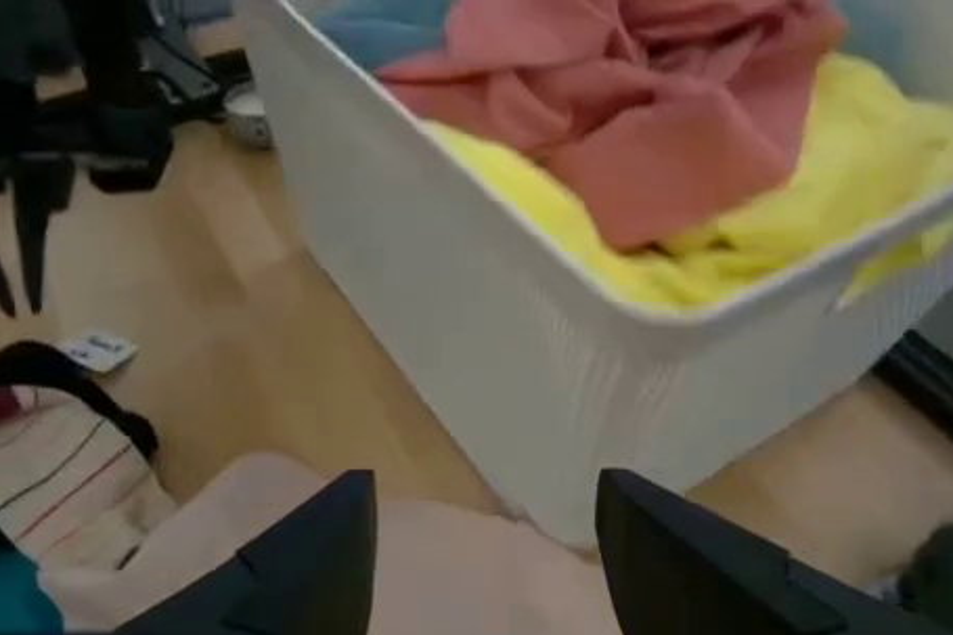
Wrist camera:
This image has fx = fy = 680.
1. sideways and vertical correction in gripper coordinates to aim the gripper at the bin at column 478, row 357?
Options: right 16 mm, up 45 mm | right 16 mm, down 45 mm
right 16 mm, down 45 mm
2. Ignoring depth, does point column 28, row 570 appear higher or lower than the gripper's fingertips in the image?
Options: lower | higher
lower
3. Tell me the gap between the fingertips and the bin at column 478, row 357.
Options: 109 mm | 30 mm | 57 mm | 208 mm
208 mm
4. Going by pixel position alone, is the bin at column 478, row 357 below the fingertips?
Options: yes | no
no
